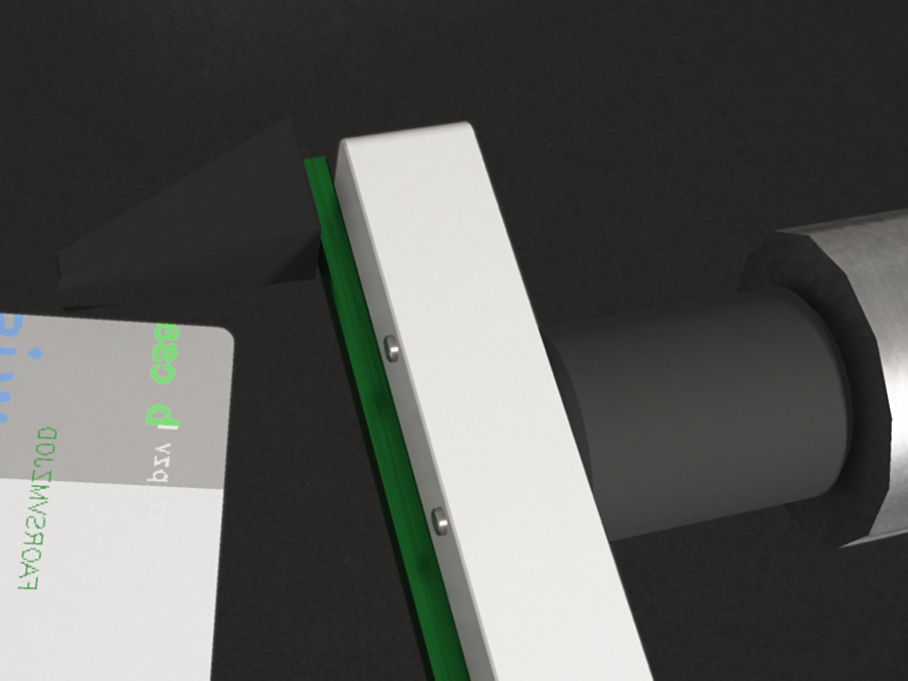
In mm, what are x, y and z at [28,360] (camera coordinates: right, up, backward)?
(-79, -4, -282)

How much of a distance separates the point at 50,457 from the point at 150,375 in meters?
0.024

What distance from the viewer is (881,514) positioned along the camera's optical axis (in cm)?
28.4

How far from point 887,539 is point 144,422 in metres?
1.099

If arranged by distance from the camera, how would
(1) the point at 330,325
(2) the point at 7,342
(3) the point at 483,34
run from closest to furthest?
1. (2) the point at 7,342
2. (1) the point at 330,325
3. (3) the point at 483,34

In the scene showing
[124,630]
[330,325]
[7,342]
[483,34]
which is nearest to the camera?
[124,630]

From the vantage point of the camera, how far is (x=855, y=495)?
0.291 metres

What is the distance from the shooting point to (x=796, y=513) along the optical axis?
31.7 centimetres

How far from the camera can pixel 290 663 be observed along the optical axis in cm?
123.2

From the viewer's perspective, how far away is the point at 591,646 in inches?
9.85

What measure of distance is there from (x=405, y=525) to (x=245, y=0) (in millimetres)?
1383

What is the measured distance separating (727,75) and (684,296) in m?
0.268

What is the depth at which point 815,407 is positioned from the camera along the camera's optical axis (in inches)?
11.06

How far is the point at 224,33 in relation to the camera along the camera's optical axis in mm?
1562

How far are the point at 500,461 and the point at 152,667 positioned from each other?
6.9 centimetres

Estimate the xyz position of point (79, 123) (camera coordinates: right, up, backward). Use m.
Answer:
(-0.369, 0.214, -1.506)

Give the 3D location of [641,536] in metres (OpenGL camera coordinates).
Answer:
(0.158, -0.165, -1.285)

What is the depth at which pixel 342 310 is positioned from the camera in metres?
0.292

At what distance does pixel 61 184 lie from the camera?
1.469m

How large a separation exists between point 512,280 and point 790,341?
0.174 ft

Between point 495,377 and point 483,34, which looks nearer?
point 495,377

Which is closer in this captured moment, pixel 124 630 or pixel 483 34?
pixel 124 630
